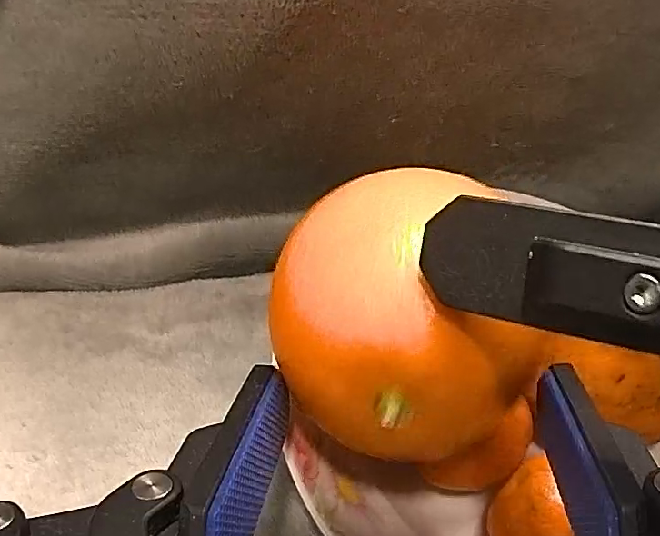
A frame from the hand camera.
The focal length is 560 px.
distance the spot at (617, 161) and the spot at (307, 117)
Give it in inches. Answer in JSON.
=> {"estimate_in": 5.8}
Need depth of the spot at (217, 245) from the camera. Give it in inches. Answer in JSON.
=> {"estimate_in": 8.2}
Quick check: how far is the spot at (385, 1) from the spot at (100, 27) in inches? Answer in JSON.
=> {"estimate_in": 3.1}
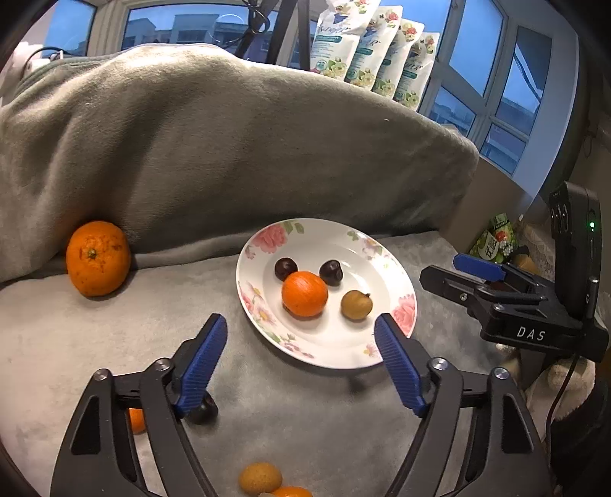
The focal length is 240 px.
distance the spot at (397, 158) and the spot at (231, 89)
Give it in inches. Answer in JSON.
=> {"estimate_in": 8.3}
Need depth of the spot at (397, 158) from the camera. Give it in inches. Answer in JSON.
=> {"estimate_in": 10.2}
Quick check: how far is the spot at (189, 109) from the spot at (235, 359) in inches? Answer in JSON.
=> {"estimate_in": 7.9}
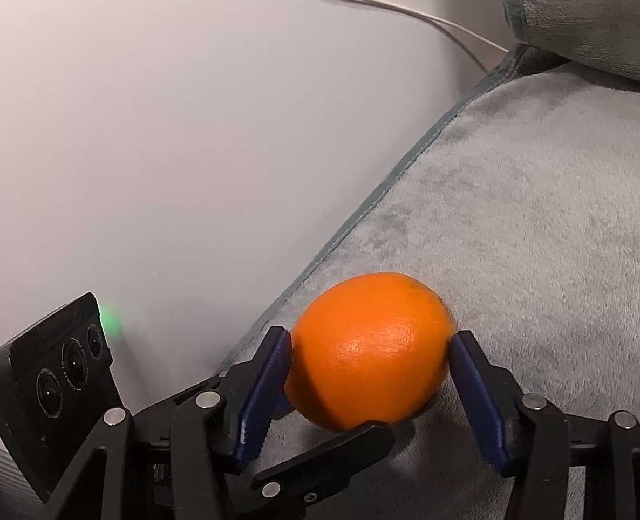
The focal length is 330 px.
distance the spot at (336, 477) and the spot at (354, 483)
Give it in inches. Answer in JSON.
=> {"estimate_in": 1.5}
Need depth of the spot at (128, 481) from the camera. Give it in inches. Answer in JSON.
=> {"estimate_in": 2.1}
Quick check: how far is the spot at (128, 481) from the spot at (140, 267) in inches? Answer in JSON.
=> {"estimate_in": 6.1}
